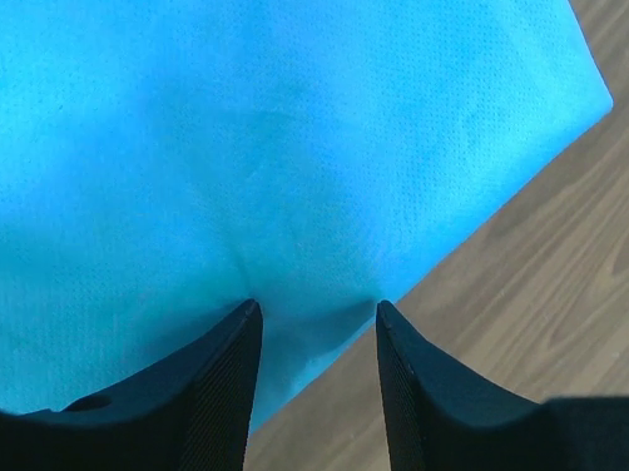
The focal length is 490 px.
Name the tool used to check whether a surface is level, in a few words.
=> A spirit level
Please determine whether the cloth seen at (x=246, y=105) is closer to the camera than the spot at (x=387, y=273). Write 1 for yes and 0 for no.
=> 1
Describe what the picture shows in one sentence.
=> A piece of textured fabric lies on a wood-grain surface, with two dark gripper fingers reaching in from the bottom edge.
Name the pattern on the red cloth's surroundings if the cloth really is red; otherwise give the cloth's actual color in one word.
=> Blue
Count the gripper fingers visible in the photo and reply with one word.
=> Two
